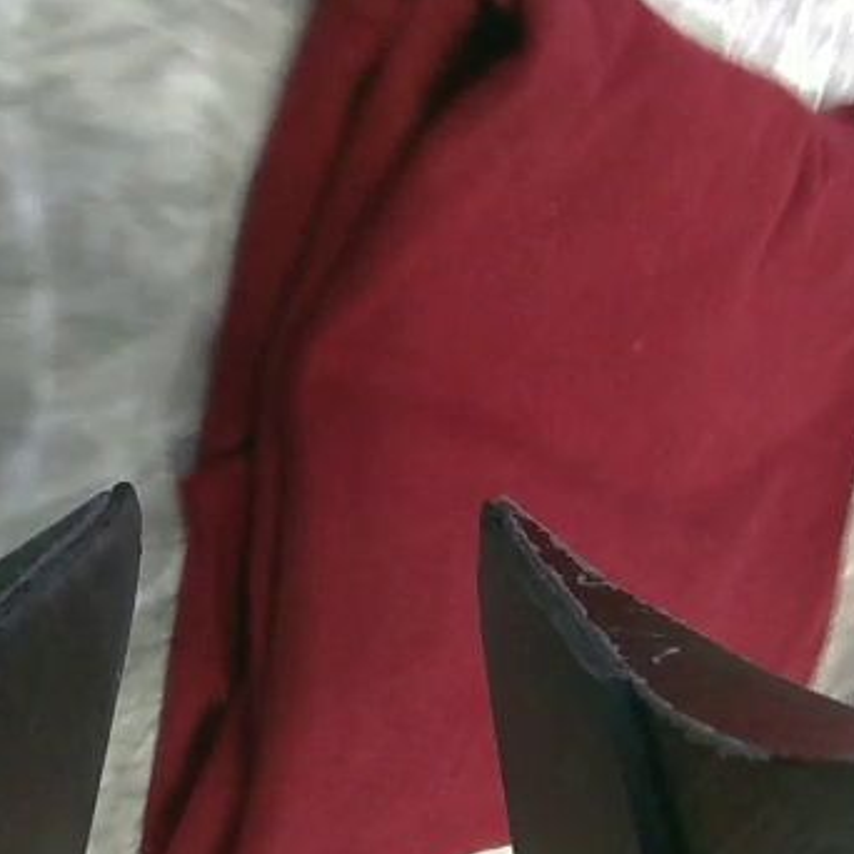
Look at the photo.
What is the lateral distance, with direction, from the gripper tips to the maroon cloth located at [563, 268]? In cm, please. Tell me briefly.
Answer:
Roughly 4.8 cm right for the maroon cloth located at [563, 268].
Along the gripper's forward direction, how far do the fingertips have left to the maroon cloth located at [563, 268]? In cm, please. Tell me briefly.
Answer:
Looks like 6.2 cm.
